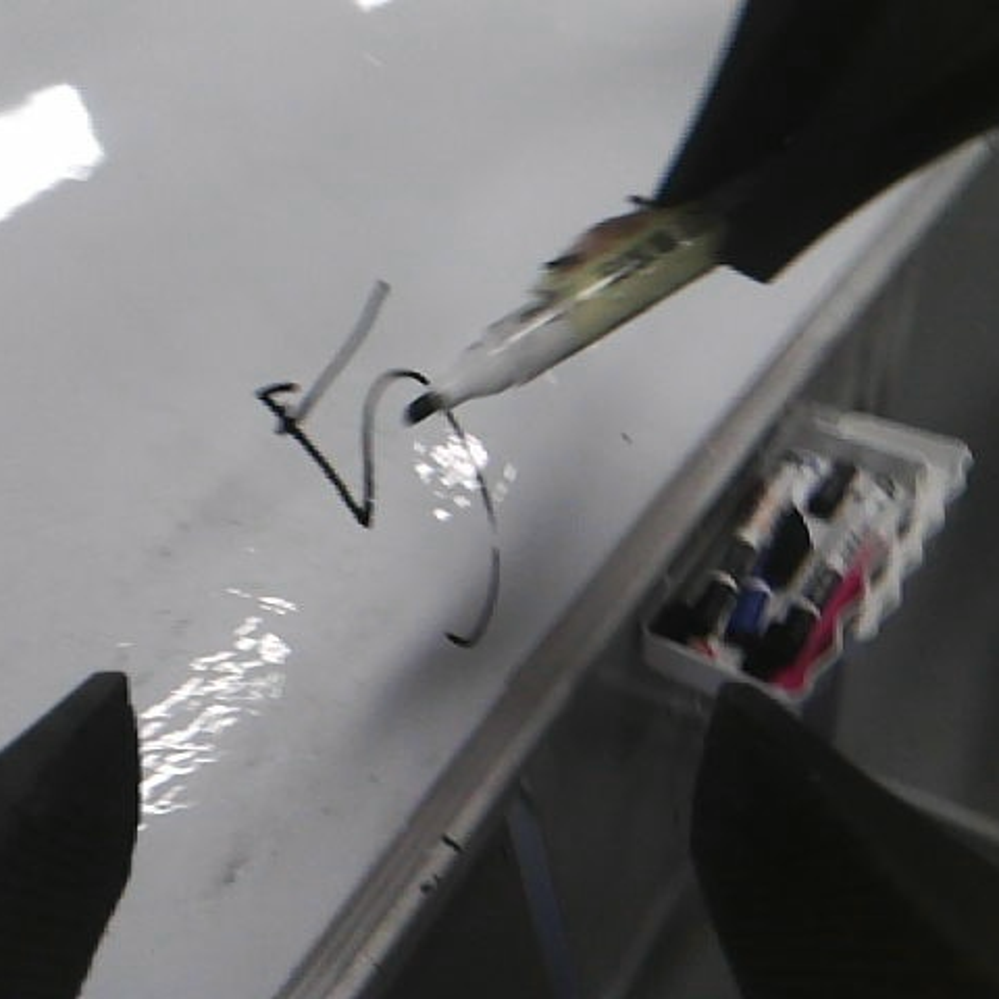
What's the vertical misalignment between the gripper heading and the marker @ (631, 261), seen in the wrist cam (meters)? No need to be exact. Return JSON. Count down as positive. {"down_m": -0.03}
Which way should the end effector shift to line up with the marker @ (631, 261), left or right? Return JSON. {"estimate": "right"}
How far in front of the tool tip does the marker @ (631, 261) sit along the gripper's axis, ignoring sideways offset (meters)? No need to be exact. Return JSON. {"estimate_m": 0.12}
